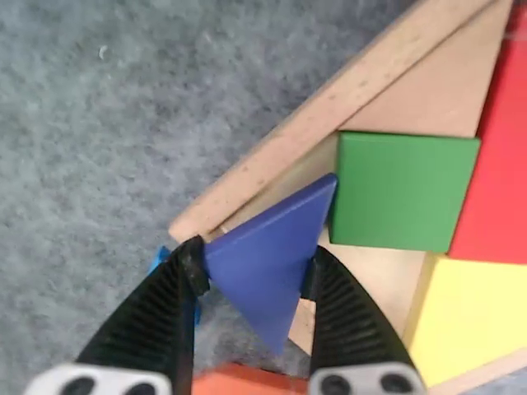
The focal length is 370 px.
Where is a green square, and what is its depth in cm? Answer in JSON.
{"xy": [399, 189], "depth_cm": 10.9}
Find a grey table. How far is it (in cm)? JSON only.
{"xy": [99, 107], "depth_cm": 11.3}
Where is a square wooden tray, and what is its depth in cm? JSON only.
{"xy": [329, 116], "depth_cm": 10.1}
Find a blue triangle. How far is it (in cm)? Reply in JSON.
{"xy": [261, 264], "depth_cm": 11.5}
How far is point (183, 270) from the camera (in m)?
0.108
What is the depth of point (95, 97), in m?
0.112
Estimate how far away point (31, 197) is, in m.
0.129
